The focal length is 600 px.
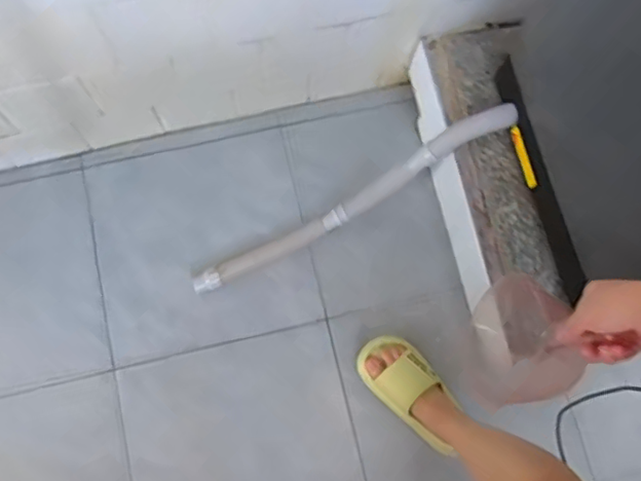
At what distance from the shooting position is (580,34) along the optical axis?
1075 mm

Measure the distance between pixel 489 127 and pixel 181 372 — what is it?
0.696m

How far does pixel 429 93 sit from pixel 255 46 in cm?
33.3

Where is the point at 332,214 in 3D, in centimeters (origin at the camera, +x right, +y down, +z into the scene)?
(2.2, -5.0, 112.6)

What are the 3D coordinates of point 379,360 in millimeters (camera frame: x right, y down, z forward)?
(104, 212, 1053)

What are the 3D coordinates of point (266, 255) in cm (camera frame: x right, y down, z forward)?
(-10.4, 2.9, 114.5)

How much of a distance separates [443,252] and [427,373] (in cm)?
24.0

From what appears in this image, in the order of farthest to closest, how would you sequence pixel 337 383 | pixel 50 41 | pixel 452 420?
pixel 337 383, pixel 452 420, pixel 50 41

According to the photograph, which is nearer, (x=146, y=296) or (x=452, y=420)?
(x=452, y=420)

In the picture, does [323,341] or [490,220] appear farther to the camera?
[323,341]

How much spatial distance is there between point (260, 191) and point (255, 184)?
1.7cm

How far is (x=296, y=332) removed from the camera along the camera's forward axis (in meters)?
1.117

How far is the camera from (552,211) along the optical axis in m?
1.006

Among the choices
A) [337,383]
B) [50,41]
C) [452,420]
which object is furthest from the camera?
[337,383]

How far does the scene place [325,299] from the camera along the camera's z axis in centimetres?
113.1

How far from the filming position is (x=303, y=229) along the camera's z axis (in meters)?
1.164

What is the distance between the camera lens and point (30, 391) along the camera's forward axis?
108.1 cm

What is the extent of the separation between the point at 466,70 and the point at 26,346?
0.952m

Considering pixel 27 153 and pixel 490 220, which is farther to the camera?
pixel 27 153

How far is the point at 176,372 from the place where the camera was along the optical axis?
1.083 metres

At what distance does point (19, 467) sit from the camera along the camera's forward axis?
1057 millimetres

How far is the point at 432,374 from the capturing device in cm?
106.0

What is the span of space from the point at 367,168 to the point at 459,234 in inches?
9.08
